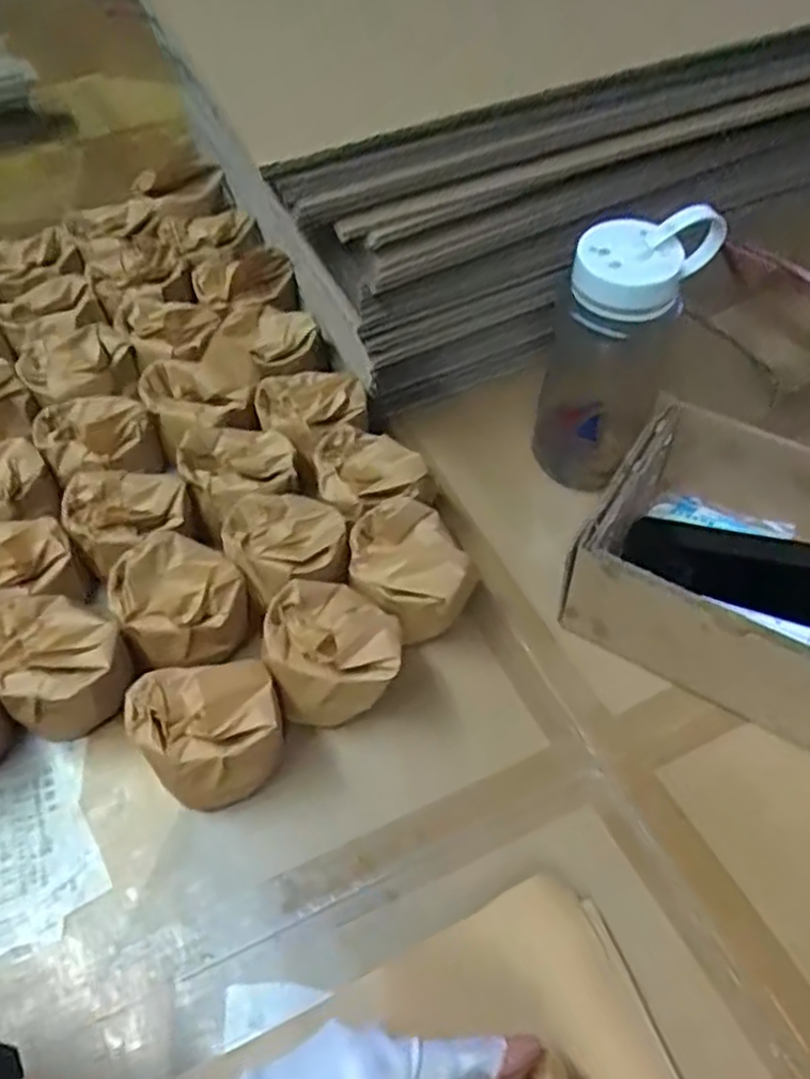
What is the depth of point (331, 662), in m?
0.46
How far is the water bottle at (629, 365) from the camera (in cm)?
55.4
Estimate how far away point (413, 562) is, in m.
0.50
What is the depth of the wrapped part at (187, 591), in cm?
53.2
